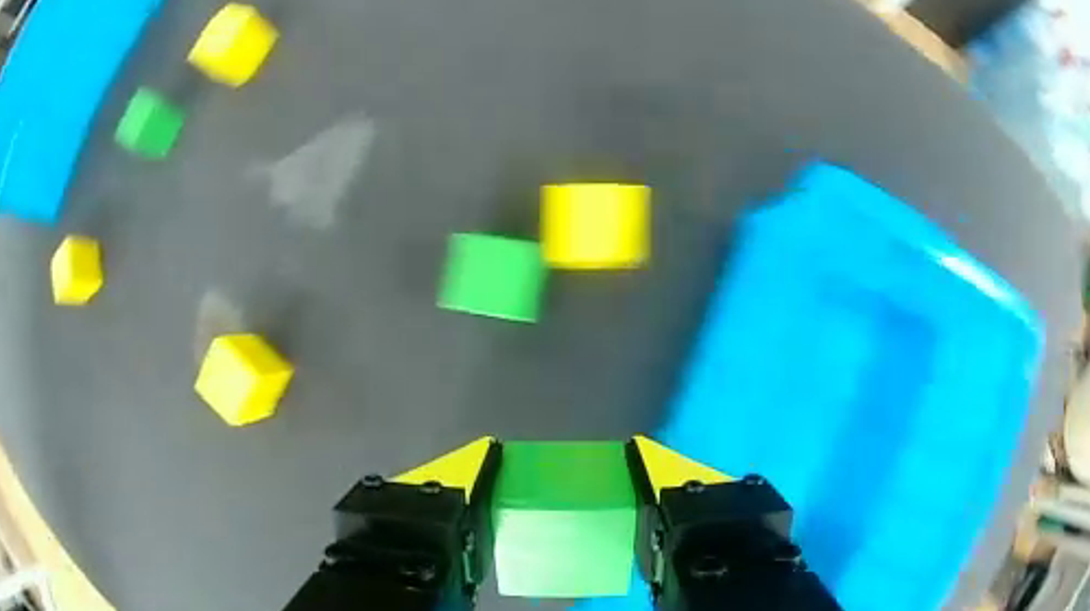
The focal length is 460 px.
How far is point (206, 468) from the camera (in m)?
0.18
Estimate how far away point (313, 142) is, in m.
0.20
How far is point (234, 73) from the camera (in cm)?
18.6
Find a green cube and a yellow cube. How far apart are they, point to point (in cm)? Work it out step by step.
Green cube: pixel (562, 533), depth ≈ 9.0 cm
Yellow cube: pixel (593, 225), depth ≈ 17.2 cm
Offset in the image plane ≈ 7.6 cm
Depth offset = 17.2 − 9.0 = 8.2 cm
Total distance = √(offset in the image plane² + depth offset²) = √(7.6² + 8.2²) = 11.2 cm
